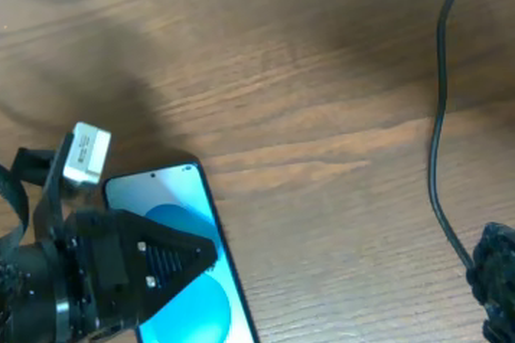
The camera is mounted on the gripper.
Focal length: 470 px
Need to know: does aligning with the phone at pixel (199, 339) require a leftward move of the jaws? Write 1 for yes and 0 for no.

1

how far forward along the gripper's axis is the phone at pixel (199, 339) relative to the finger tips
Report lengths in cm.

15.5 centimetres

